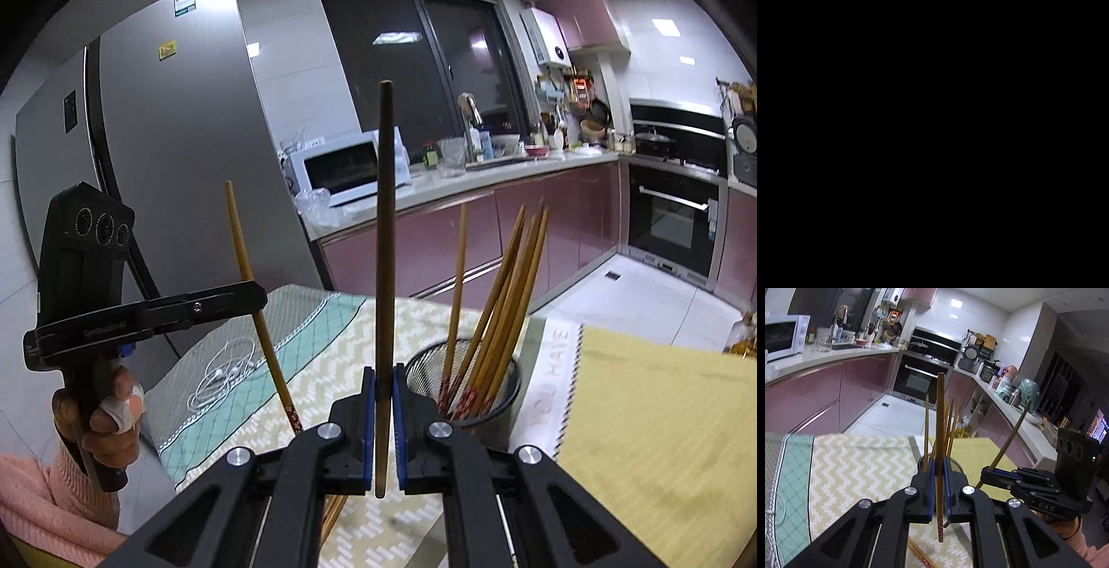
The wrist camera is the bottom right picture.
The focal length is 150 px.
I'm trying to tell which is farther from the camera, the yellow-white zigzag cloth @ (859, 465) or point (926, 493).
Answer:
The yellow-white zigzag cloth @ (859, 465).
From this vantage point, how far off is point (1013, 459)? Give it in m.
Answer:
Approximately 0.739m.
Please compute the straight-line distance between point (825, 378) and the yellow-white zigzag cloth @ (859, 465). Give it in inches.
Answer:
Approximately 31.8in.
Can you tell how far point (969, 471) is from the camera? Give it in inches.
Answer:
Approximately 17.1in.
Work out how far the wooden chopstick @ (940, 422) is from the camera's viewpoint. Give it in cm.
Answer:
Approximately 11.3cm.
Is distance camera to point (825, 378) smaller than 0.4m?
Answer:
Nope.
